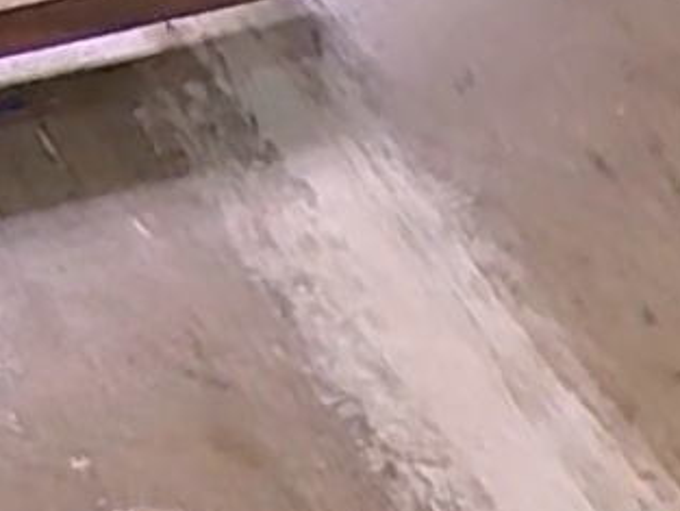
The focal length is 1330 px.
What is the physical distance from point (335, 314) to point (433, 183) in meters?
0.115

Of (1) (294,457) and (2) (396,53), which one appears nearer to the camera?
(1) (294,457)

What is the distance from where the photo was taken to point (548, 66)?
813 mm

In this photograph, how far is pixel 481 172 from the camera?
29.54 inches

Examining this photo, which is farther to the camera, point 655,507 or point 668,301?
point 668,301

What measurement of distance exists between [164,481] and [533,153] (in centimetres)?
29.7

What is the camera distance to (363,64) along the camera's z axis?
82.7 cm

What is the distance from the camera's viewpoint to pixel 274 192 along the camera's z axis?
72.9 centimetres

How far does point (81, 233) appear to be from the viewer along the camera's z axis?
27.41 inches

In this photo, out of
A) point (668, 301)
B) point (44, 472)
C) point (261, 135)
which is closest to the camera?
point (44, 472)

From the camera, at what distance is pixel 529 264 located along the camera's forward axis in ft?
2.304

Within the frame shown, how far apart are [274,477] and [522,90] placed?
310mm

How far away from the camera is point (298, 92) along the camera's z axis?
79.9cm

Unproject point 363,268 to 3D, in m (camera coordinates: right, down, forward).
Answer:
(0.011, 0.006, 0.687)

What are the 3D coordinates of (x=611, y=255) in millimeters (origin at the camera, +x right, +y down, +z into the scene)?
(136, 0, 711)

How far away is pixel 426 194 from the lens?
2.407 feet

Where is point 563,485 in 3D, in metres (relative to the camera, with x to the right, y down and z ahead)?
(0.094, 0.099, 0.598)

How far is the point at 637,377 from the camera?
2.161 ft

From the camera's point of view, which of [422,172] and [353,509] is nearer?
[353,509]

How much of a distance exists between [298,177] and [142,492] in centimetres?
22.9

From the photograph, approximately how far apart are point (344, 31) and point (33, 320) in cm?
30.7

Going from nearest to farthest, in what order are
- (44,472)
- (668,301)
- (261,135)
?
(44,472) < (668,301) < (261,135)

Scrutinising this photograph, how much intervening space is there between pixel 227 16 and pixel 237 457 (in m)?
0.342
